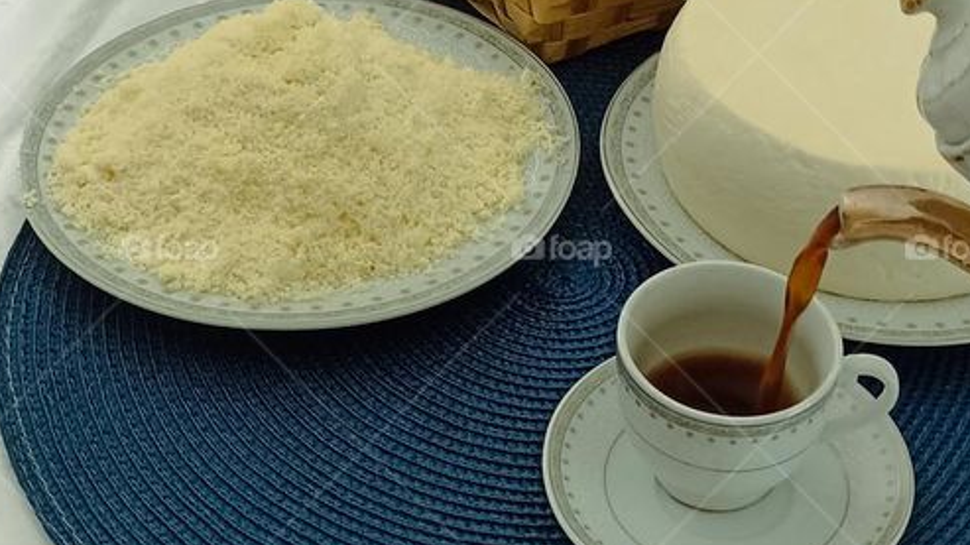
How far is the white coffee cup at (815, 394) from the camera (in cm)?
62.3
